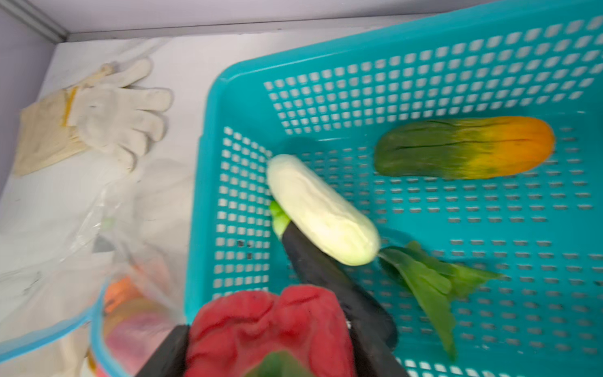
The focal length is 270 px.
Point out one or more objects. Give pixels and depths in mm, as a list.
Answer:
- red pepper (263,325): 81 mm
- green-and-orange fruit (465,148): 236 mm
- white vegetable (322,212): 246 mm

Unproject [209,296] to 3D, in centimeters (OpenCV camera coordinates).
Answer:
(-7.3, 7.9, 21.0)

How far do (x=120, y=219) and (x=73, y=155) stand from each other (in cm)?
16.7

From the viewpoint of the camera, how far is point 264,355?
0.076 m

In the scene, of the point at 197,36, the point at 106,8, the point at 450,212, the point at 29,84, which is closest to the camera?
the point at 450,212

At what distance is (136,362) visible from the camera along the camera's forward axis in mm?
207

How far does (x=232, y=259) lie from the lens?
0.781 feet

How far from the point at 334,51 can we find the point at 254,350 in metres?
0.205

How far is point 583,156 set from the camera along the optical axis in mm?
256

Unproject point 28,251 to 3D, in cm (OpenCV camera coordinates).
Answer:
(-45.4, 9.8, 40.3)

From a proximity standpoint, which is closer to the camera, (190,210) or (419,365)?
(419,365)

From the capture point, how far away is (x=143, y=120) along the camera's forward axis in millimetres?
386

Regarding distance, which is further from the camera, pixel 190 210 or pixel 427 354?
pixel 190 210

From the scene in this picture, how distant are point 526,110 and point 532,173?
0.053 metres

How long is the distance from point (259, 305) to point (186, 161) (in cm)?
31.7

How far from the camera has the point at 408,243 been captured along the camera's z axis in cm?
26.8

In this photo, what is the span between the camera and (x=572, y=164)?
0.842ft

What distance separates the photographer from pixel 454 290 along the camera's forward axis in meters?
0.249
